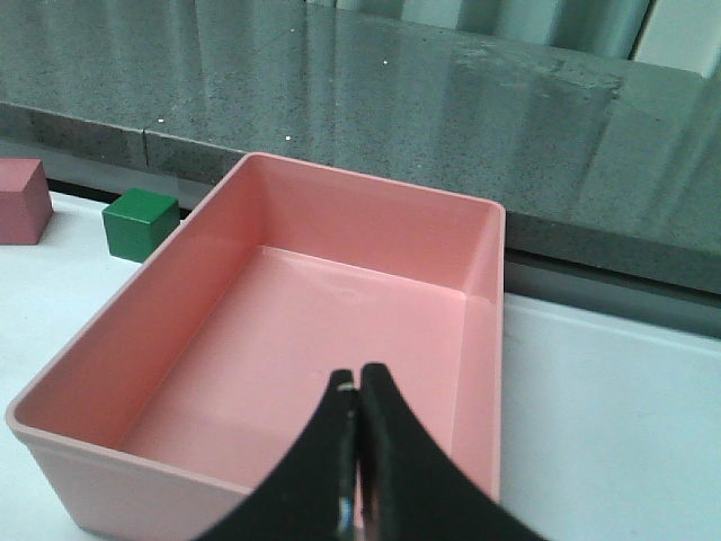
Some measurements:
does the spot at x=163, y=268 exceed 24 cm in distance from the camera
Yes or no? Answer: yes
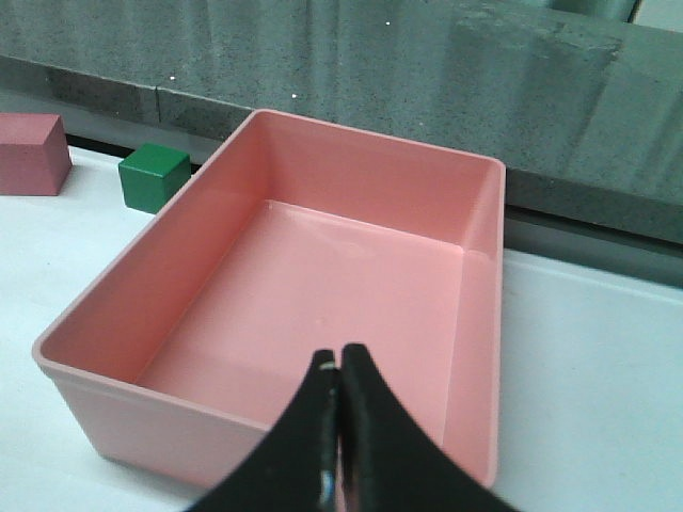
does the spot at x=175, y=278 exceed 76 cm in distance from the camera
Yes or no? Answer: no
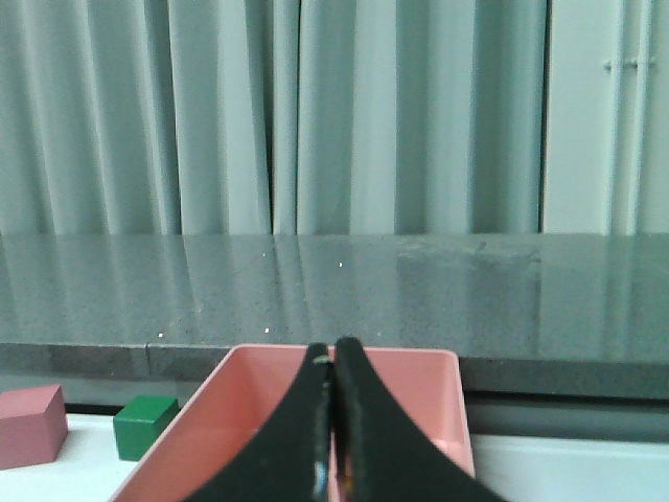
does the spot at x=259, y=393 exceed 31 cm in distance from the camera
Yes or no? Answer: yes
